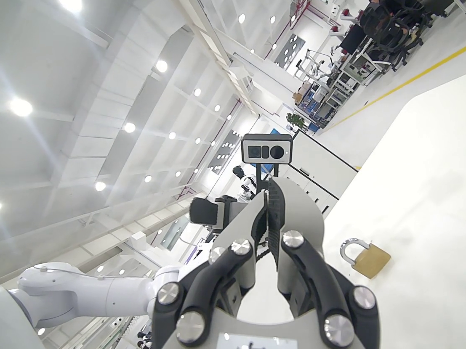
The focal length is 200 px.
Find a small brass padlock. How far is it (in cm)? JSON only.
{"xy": [372, 264], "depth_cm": 26.8}
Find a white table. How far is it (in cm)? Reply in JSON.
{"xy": [447, 181], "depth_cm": 24.7}
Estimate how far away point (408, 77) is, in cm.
266.9
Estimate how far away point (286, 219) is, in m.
0.098
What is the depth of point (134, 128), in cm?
367.8
